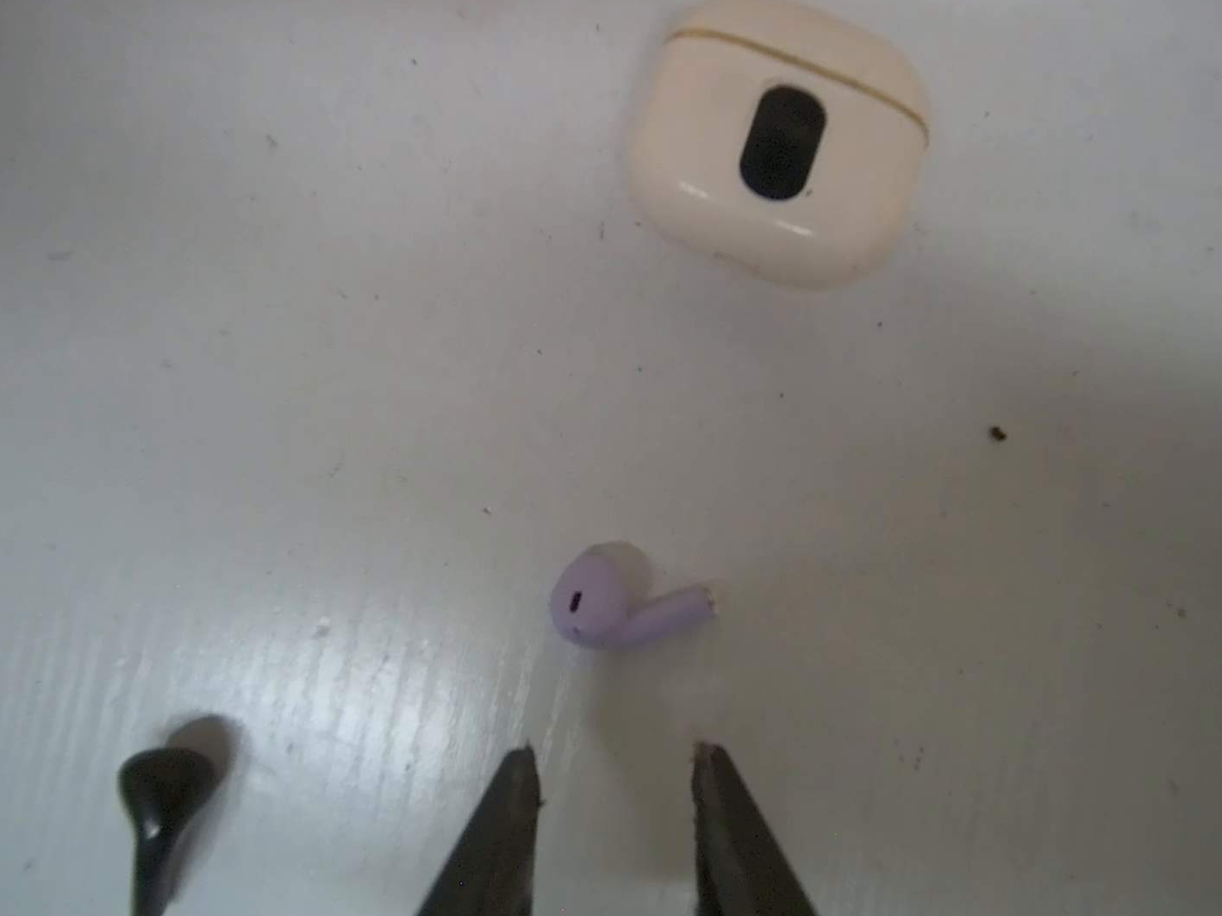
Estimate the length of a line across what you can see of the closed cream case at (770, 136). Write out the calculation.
Real size ~ 5.2 cm
Edge pixels: (648, 91), (912, 190)
Size in pixels = sqrt((912 - 648)**2 + (190 - 91)**2) = 282 px
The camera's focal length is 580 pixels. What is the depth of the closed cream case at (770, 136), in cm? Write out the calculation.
Distance = focal length * real size / size in pixels = 580 * 5.2 / 282 = 10.7 cm
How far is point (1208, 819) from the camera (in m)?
0.12
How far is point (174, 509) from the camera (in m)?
0.12
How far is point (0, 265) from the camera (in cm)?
11.9
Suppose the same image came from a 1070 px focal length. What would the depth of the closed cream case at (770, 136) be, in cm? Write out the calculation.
Distance = focal length * real size / size in pixels = 1070 * 5.2 / 282 = 19.7 cm
